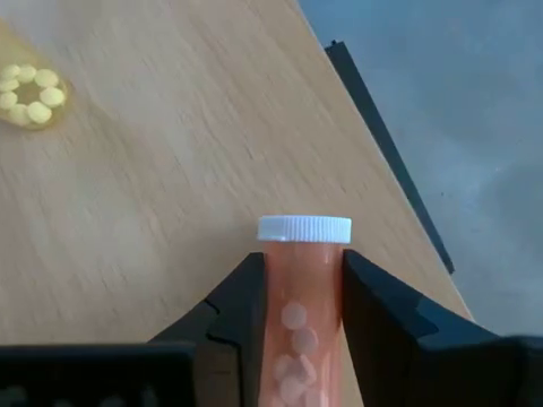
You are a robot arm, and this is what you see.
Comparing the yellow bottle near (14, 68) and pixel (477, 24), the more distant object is pixel (477, 24).
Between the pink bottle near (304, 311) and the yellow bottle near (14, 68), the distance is 10.8 centimeters.
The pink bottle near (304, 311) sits 9.3 centimeters from the camera.
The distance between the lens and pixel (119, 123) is 12.0 centimeters.
